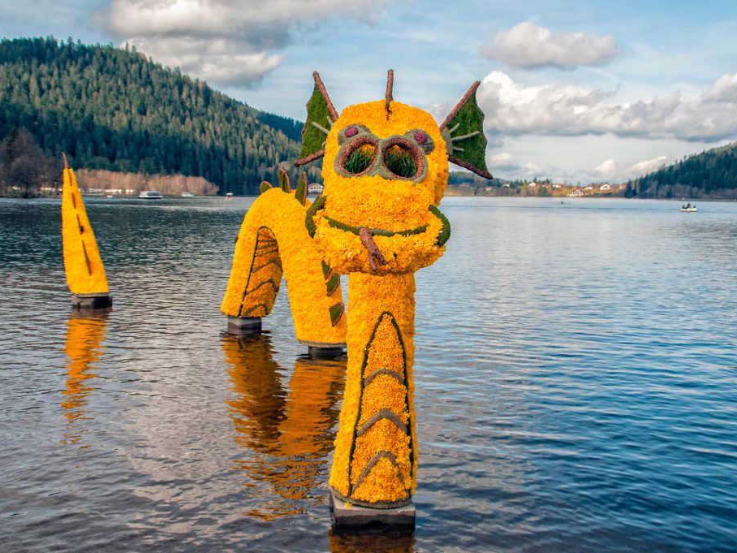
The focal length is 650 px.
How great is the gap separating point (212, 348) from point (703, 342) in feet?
59.5

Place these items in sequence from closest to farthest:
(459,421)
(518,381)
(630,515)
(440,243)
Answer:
(440,243), (630,515), (459,421), (518,381)

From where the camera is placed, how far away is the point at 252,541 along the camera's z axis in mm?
10103

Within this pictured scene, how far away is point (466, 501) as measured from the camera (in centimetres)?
1164

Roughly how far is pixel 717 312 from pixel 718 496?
2188 cm

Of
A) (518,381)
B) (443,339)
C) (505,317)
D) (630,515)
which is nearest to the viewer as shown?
(630,515)

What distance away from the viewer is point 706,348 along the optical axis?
23.7 meters

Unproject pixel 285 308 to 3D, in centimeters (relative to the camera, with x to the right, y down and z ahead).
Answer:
(-389, 152, 3052)

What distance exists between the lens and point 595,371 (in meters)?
20.4

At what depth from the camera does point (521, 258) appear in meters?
57.7

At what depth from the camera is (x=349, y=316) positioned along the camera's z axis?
10054 millimetres

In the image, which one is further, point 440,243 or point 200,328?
point 200,328

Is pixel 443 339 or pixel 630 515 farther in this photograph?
pixel 443 339

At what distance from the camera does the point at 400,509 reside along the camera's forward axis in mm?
10018

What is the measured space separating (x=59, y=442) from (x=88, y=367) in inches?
232

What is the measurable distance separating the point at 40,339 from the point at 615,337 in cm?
2104

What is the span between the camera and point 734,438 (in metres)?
15.0

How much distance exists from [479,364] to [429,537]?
10914 mm

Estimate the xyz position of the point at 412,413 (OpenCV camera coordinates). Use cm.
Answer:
(68, 211, 1004)

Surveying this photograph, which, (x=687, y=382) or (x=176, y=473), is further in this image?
(x=687, y=382)

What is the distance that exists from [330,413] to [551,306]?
1964cm

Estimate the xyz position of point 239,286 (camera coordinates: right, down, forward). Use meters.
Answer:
(-4.61, 0.35, 23.23)

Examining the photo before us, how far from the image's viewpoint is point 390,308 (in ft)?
32.3
